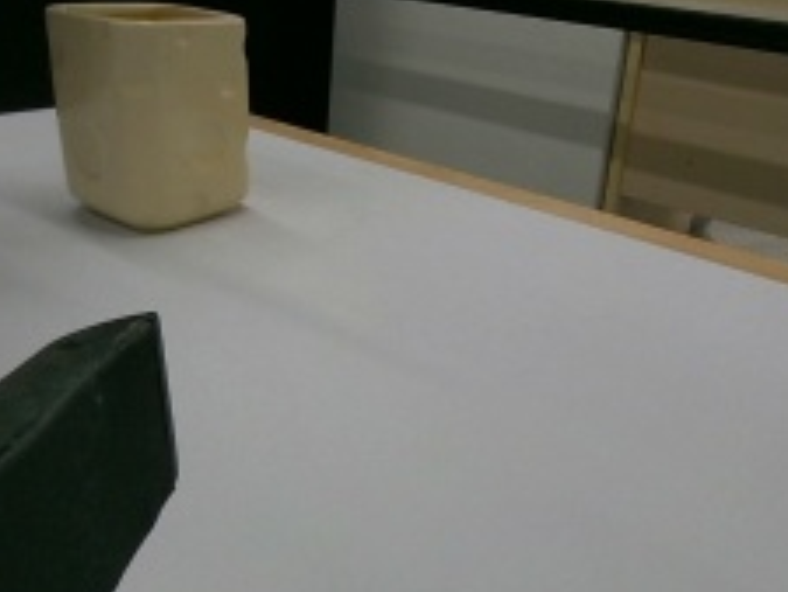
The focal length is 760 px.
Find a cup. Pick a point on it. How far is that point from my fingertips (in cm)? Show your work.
Where the fingertips would meet: at (517, 338), depth ≈ 11.2 cm
Cup: at (145, 57), depth ≈ 37.1 cm
Ahead = object depth − fingertip depth = 37.1 − 11.2 = 25.9 cm
Right of the fingertips ≈ -16.1 cm
Down from the fingertips ≈ -12.2 cm
Distance = √(ahead² + right² + down²) = √(25.9² + (-16.1)² + (-12.2)²) = 32.8 cm
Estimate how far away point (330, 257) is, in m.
0.404
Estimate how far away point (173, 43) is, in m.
0.378
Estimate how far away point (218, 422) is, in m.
0.262
